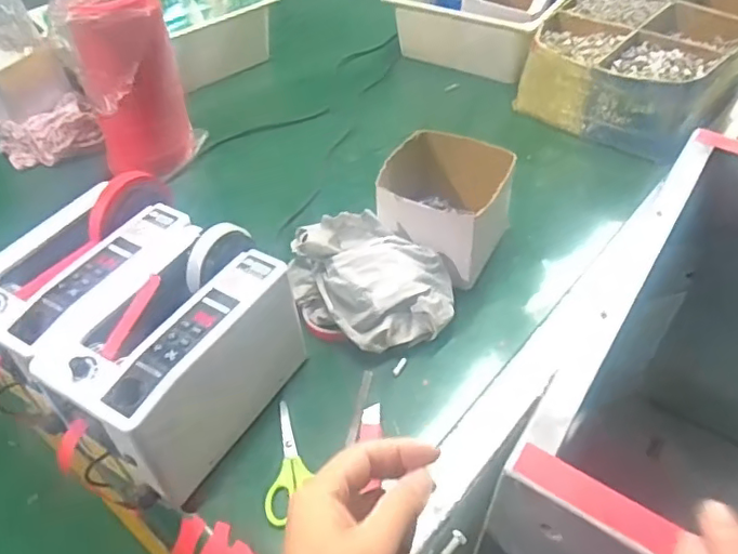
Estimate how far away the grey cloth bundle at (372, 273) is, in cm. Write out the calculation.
Opposite edges: (289, 279), (451, 279)
Physical size ≈ 18.6 cm
Apparent size = 451 - 289 = 162 px
Focal length ≈ 610 px
Depth = focal length * physical size / apparent size = 610 * 18.6 / 162 = 70.0 cm
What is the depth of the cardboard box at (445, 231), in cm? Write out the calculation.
Opposite edges: (516, 157), (450, 271)
Physical size ≈ 16.2 cm
Apparent size = sqrt((516 - 450)^2 + (271 - 157)^2) = 132 px
Depth = focal length * physical size / apparent size = 610 * 16.2 / 132 = 74.9 cm
